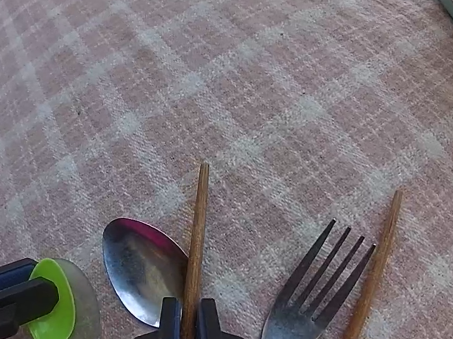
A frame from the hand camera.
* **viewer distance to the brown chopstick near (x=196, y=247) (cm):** 14
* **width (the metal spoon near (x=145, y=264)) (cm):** 4
